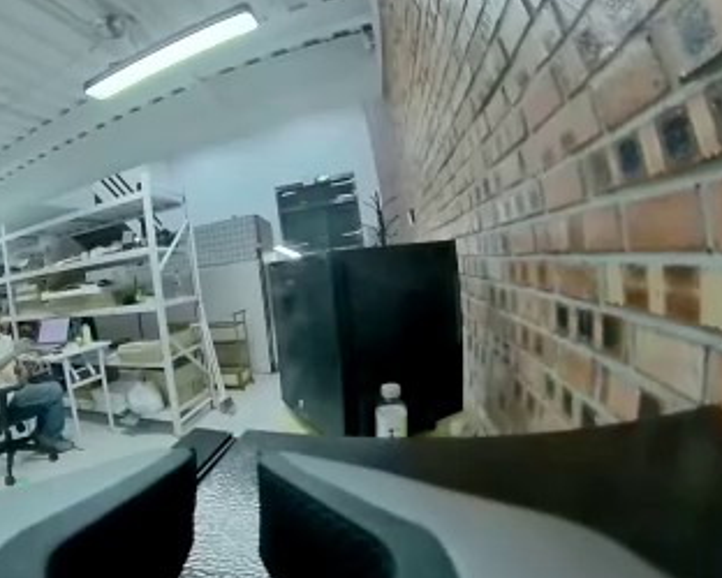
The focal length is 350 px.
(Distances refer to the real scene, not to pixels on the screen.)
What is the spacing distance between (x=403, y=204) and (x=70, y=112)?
3.124m

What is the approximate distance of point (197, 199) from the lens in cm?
378.9

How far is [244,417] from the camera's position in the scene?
8.804 feet

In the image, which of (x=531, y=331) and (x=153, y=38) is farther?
(x=153, y=38)

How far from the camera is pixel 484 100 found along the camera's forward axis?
27.77 inches

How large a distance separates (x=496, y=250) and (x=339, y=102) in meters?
2.489

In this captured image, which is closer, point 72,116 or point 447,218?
point 447,218

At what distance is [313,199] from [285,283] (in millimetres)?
3235

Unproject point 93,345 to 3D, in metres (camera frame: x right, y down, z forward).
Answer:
(-2.024, 0.479, 2.138)

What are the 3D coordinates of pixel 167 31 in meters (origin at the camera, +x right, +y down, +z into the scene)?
(-1.171, -1.830, 1.802)

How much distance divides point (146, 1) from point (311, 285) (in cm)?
214.5

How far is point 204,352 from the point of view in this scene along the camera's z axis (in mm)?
2733

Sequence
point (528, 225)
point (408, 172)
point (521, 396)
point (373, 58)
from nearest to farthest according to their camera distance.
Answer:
point (528, 225) < point (521, 396) < point (408, 172) < point (373, 58)

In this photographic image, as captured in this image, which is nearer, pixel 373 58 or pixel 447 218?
pixel 447 218

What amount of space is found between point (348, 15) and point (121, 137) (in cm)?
229.4

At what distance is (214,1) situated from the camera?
1700 millimetres

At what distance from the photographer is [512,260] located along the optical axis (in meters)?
0.751

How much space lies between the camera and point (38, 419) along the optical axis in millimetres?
1673

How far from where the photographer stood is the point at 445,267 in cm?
95.0

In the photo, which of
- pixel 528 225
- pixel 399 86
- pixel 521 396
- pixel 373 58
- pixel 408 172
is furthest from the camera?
pixel 373 58

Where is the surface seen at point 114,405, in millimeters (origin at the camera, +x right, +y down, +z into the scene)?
(-1933, 1016, 2276)

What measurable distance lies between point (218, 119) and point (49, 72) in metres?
1.457

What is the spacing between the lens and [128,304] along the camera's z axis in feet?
7.577
